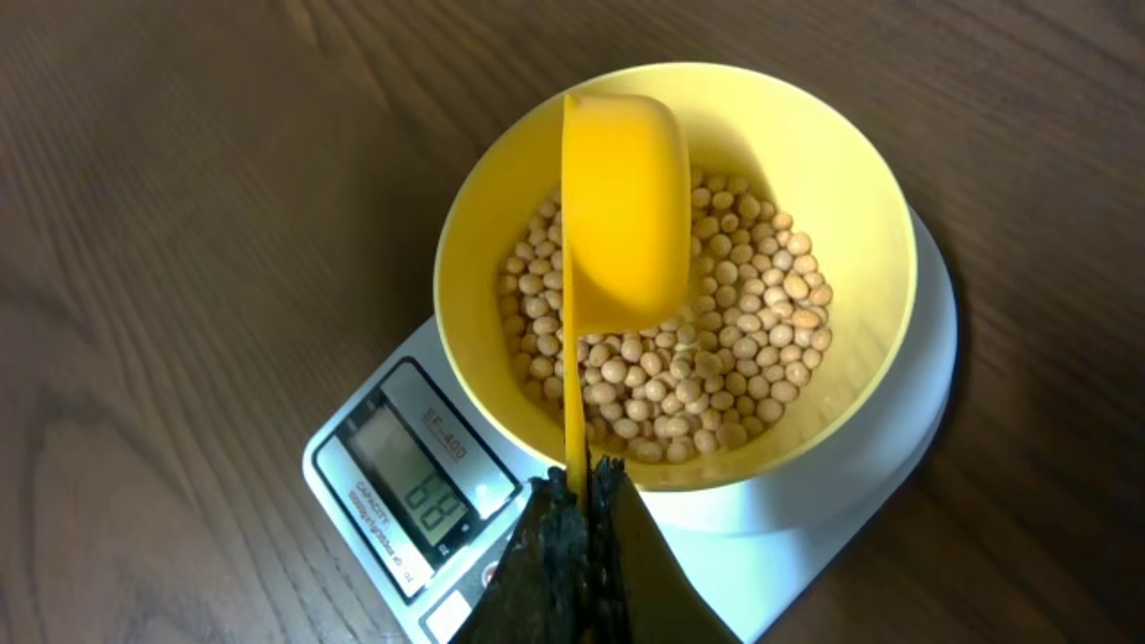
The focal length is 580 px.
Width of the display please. Around 0.017 m
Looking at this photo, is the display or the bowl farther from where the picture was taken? The display
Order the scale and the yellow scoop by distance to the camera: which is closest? The yellow scoop
